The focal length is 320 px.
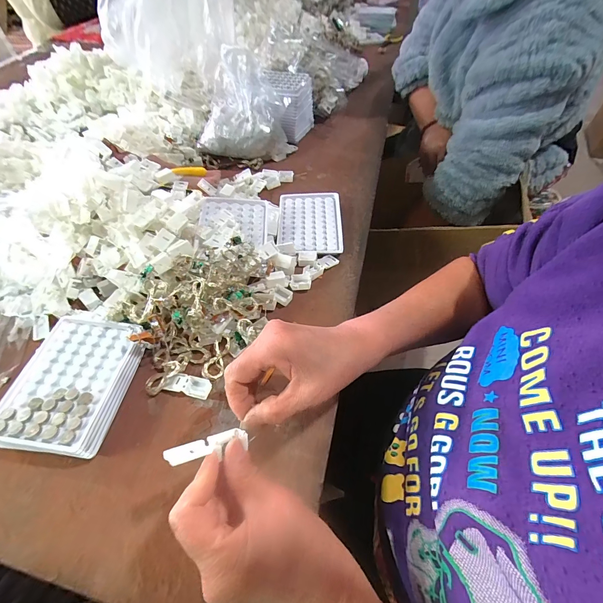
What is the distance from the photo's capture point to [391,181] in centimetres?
85.5

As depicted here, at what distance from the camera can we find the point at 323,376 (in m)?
0.233

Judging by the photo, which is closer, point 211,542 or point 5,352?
point 211,542

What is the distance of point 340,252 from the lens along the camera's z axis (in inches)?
17.55

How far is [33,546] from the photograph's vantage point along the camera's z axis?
257mm

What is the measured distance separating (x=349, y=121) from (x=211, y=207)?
42.4cm

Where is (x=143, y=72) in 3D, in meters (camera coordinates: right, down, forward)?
(-0.334, -0.484, 0.669)

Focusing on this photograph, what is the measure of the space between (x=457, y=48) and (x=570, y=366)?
803 mm

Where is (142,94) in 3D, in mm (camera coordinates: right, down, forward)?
(-346, -450, 689)

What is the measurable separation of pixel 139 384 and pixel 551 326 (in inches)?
14.58

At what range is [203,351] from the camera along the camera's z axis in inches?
14.06

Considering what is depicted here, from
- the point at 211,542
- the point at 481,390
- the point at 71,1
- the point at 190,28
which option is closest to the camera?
the point at 211,542

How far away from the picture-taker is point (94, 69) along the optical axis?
73.5cm

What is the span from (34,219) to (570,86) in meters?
0.876

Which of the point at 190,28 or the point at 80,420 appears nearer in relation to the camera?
the point at 80,420

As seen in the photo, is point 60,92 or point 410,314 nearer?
point 410,314

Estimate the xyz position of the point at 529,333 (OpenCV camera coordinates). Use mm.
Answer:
(154, 21, 214)

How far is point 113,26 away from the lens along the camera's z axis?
2.121 feet

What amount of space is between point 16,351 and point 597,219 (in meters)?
0.555

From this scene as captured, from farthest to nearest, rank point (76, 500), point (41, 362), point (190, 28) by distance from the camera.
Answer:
point (190, 28), point (41, 362), point (76, 500)

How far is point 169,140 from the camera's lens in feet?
1.954

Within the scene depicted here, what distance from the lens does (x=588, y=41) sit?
540mm

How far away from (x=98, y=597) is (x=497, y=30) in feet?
3.128
